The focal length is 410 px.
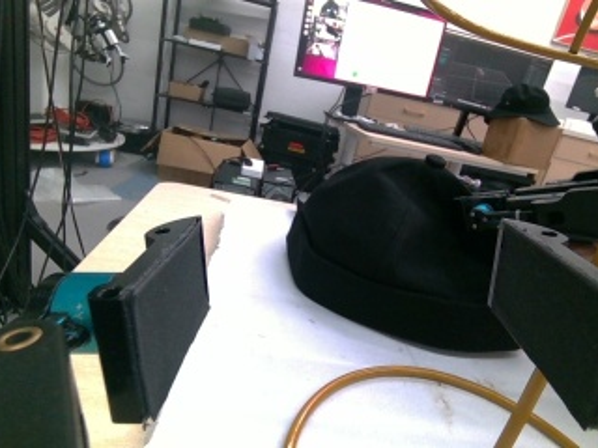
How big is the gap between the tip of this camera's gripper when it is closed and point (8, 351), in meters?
0.078

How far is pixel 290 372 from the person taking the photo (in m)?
0.219

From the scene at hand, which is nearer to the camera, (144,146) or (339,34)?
(339,34)

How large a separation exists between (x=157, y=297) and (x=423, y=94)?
1.932m

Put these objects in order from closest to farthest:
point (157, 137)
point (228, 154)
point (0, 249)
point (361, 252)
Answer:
point (361, 252) → point (0, 249) → point (228, 154) → point (157, 137)

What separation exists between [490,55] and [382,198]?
6.481ft

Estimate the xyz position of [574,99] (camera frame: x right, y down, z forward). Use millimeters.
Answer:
(1986, -896, 2844)

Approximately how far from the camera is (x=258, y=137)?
3.125m

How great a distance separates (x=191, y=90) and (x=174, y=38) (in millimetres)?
358

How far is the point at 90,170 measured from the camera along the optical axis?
2.516 metres

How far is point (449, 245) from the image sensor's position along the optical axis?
277 mm

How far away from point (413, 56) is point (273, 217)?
157.5 centimetres

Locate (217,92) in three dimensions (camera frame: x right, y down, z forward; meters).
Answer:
(-0.596, -0.969, 2.999)

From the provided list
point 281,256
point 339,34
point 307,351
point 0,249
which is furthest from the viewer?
point 339,34

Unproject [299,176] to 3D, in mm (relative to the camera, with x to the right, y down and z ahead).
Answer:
(9, -347, 2963)

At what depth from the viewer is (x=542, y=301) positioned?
8.3 cm

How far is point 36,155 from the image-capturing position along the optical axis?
235.5cm

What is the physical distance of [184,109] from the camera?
10.571ft

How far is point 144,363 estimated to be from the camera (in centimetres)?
6.8

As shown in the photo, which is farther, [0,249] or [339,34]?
[339,34]

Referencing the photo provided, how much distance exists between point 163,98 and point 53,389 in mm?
3384

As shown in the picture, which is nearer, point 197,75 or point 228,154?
point 228,154

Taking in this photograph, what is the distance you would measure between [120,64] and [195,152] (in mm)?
1079

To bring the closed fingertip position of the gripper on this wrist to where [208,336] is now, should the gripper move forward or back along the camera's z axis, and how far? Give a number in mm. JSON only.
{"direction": "forward", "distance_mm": 120}

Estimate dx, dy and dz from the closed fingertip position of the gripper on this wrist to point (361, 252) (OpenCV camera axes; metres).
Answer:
(0.030, 0.012, 0.162)

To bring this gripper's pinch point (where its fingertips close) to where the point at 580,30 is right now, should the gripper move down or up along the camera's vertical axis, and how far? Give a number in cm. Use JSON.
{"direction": "up", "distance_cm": 9.0}

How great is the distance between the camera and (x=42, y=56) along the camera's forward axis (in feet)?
7.872
